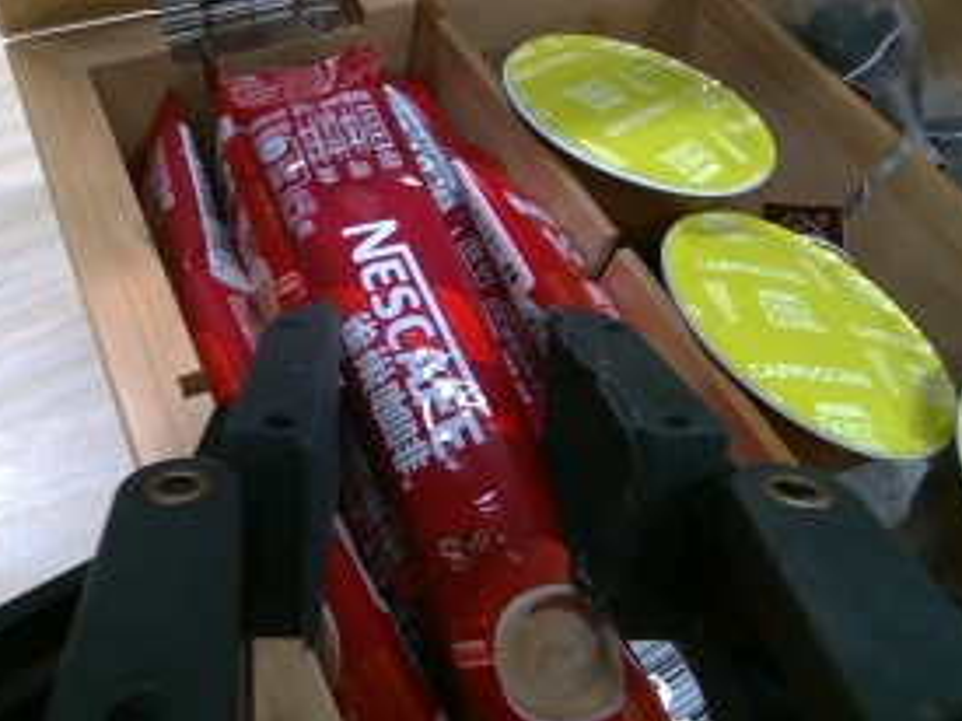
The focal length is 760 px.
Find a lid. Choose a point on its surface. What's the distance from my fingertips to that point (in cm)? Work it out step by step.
Where the fingertips would meet: at (446, 383), depth ≈ 11.4 cm
Lid: at (795, 323), depth ≈ 11.9 cm
Forward = object depth − fingertip depth = 11.9 − 11.4 = 0.5 cm
Right of the fingertips ≈ 5.5 cm
Down from the fingertips ≈ -0.9 cm
Total distance = √(forward² + right² + down²) = √(0.5² + 5.5² + (-0.9)²) = 5.6 cm
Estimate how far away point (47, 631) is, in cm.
6.5
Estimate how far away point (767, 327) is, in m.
0.116
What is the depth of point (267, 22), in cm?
14.5
